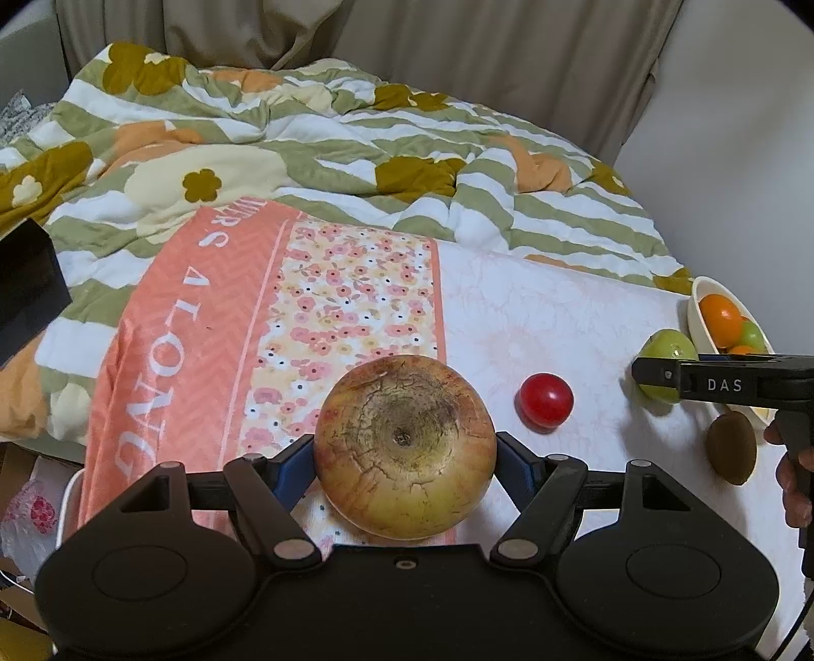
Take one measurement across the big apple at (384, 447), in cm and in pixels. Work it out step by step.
True size ≈ 6.3 cm
Opposite edges: (314, 451), (496, 443)
Apparent size = sqrt((496 - 314)^2 + (451 - 443)^2) = 182 px
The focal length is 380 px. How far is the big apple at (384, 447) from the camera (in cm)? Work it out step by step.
Distance = focal length * true size / apparent size = 380 * 6.3 / 182 = 13.2 cm
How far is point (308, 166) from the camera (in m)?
0.590
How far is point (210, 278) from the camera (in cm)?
21.0
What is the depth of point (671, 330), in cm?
23.7
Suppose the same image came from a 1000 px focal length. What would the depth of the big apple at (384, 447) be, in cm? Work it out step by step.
Distance = focal length * true size / apparent size = 1000 * 6.3 / 182 = 34.6 cm
